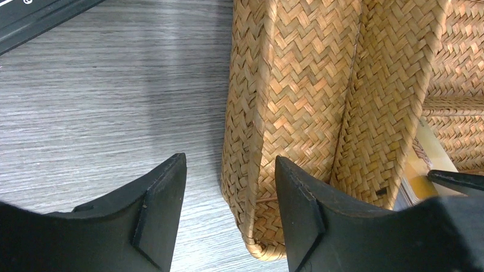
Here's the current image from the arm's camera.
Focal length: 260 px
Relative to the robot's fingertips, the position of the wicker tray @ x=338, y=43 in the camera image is higher.
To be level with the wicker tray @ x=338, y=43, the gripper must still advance 8.9 centimetres.
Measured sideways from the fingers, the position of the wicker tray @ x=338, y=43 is 8.1 centimetres right.
